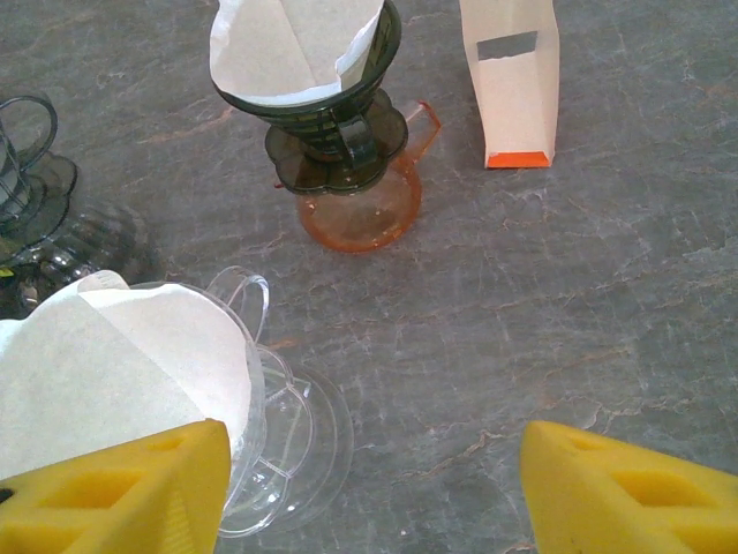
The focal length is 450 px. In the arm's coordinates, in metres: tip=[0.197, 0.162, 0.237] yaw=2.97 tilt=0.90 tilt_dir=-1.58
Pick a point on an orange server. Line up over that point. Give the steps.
Orange server: pixel (360, 214)
Where the gripper would land: (442, 469)
Error right in the picture: about -0.055 m
Error up in the picture: about 0.192 m
Picture right, in the arm's axes = (cos(yaw), sin(yaw)) = (cos(2.97), sin(2.97)) = (-0.985, 0.171)
Picture up, in the arm's axes = (-sin(yaw), cos(yaw)) = (-0.171, -0.985)
Move = error right * picture right + error up * picture up = -0.055 * (-0.985, 0.171) + 0.192 * (-0.171, -0.985) = (0.021, -0.199) m
Target = tip + move = (0.197, 0.162) + (0.021, -0.199) = (0.218, -0.037) m
Length of the move = sqrt(0.021^2 + (-0.199)^2) = 0.200 m
Lined up to begin with (within 0.02 m)? 0.200 >= 0.02, so no
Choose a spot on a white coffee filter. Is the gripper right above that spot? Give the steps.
White coffee filter: pixel (115, 364)
Where the gripper would land: (442, 469)
Error right in the picture: about -0.121 m
Error up in the picture: about 0.036 m
Picture right, in the arm's axes = (cos(yaw), sin(yaw)) = (cos(2.97), sin(2.97)) = (-0.985, 0.171)
Picture up, in the arm's axes = (-sin(yaw), cos(yaw)) = (-0.171, -0.985)
Move = error right * picture right + error up * picture up = -0.121 * (-0.985, 0.171) + 0.036 * (-0.171, -0.985) = (0.113, -0.056) m
Target = tip + move = (0.197, 0.162) + (0.113, -0.056) = (0.310, 0.106) m
Length of the move = sqrt(0.113^2 + (-0.056)^2) = 0.126 m
Lined up (within 0.02 m)? 0.126 >= 0.02, so no
